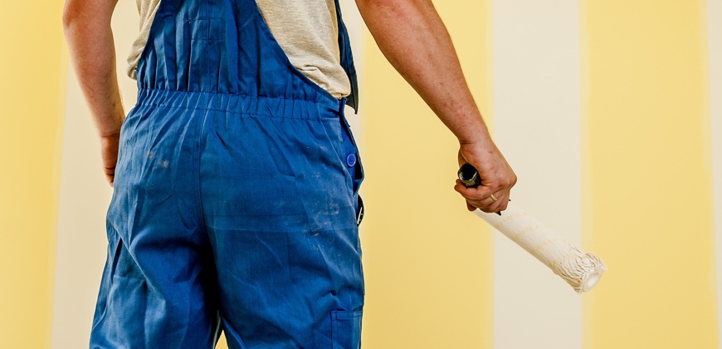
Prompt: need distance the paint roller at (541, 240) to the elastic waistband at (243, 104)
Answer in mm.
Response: The distance is about 698 mm.

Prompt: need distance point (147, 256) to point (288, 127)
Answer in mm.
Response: The distance is about 309 mm.

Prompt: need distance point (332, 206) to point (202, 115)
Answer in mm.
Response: The distance is about 253 mm.

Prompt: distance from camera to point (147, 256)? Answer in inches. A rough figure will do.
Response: About 63 in from the camera.

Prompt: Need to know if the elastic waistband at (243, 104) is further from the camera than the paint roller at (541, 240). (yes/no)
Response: No.

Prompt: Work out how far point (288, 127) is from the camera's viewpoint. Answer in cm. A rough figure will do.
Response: Looks like 159 cm.

